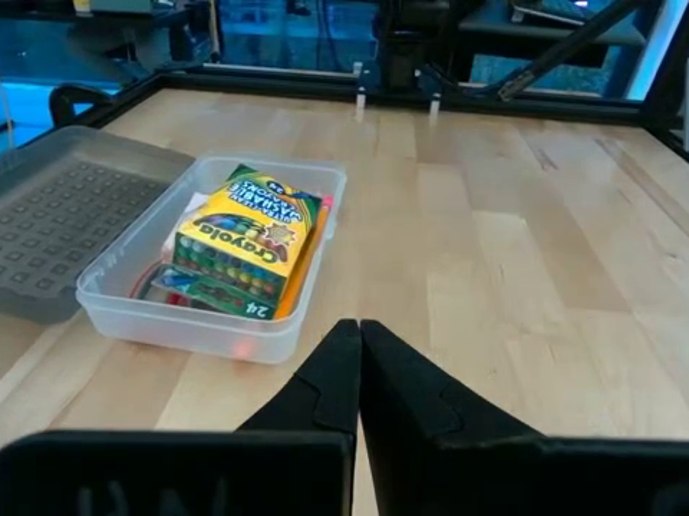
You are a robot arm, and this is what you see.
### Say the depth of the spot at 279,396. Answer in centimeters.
Looks like 6.8 cm.

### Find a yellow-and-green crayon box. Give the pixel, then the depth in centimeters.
243,237, 28.5 cm

